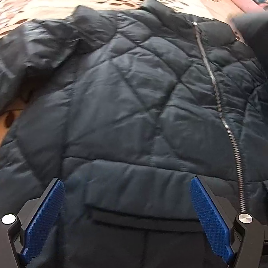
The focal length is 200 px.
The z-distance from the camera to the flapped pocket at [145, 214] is 159 mm.
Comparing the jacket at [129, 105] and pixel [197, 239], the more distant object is the jacket at [129, 105].
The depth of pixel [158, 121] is 221 mm.
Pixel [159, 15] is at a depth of 366 mm.
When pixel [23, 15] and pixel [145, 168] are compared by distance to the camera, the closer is pixel [145, 168].
